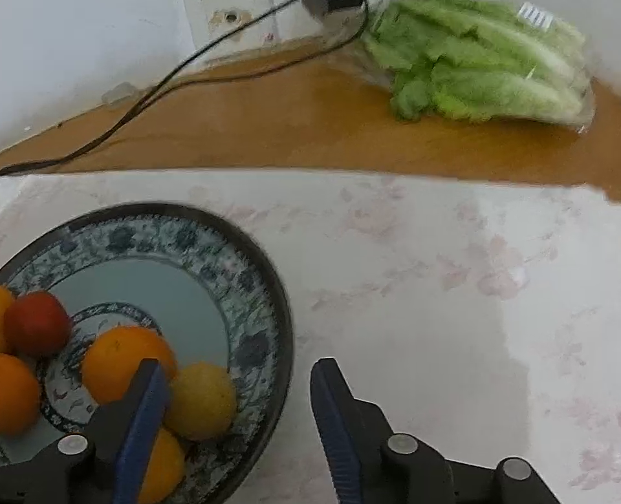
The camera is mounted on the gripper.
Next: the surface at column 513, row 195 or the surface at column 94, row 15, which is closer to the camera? surface at column 513, row 195
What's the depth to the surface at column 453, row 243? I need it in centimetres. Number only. 19.0
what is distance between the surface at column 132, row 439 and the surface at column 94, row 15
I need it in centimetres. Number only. 38.8
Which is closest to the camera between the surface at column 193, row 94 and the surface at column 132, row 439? surface at column 132, row 439
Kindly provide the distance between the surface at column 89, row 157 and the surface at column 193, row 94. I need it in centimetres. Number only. 11.3
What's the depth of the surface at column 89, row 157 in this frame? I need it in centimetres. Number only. 28.8
